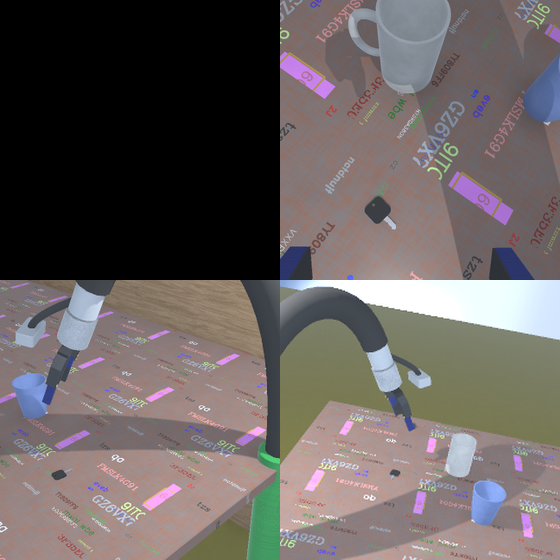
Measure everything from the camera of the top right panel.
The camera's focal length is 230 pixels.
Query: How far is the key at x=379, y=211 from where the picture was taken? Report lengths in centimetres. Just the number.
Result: 27.9
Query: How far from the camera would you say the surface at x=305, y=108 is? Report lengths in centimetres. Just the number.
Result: 29.9
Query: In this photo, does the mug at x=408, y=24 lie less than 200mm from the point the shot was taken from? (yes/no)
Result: No.
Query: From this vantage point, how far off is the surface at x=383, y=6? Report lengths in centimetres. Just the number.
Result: 23.6
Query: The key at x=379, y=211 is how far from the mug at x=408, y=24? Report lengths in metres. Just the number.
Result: 0.237
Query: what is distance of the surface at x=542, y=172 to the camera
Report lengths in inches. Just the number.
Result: 12.5
